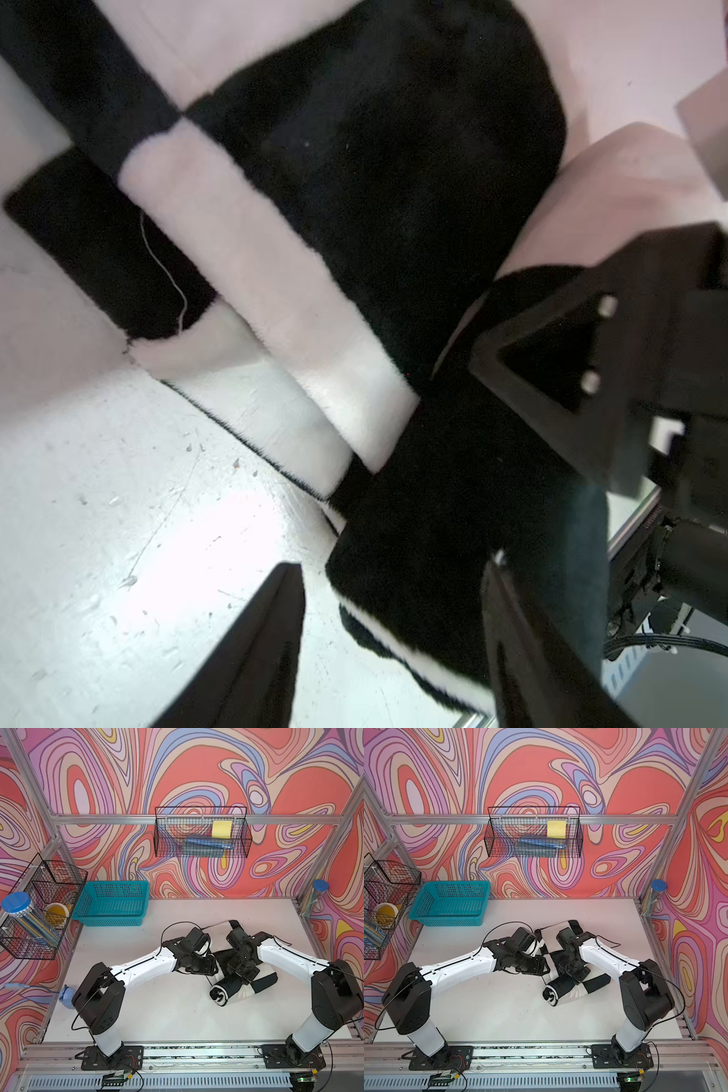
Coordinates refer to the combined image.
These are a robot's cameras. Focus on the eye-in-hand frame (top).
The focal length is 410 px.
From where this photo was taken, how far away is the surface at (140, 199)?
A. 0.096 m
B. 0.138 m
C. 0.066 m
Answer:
B. 0.138 m
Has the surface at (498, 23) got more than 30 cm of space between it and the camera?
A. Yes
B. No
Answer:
B. No
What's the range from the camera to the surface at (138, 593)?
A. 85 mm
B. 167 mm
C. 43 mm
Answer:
B. 167 mm
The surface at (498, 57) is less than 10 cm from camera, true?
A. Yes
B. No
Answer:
B. No
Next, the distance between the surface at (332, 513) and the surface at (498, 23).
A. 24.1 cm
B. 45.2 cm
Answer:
A. 24.1 cm
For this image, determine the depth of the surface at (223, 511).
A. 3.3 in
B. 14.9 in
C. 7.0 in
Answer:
C. 7.0 in
